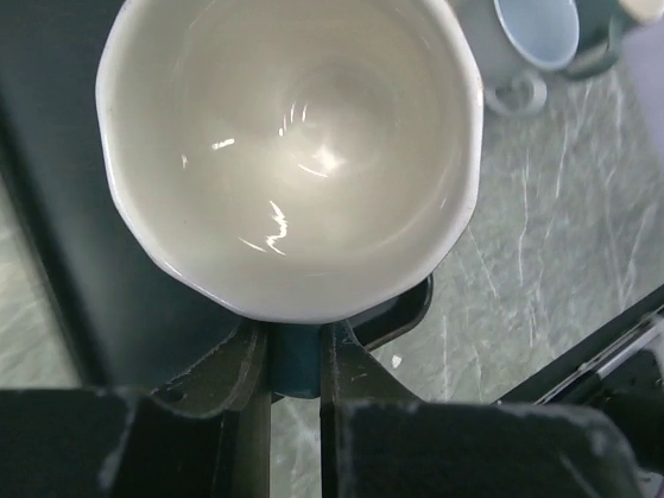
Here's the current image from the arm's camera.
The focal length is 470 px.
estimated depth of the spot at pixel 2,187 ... 25.2 cm
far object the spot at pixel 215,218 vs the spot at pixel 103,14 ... the spot at pixel 103,14
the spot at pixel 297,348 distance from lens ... 10.5 cm
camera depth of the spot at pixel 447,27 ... 9.0 cm
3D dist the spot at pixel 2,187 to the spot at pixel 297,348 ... 23.5 cm
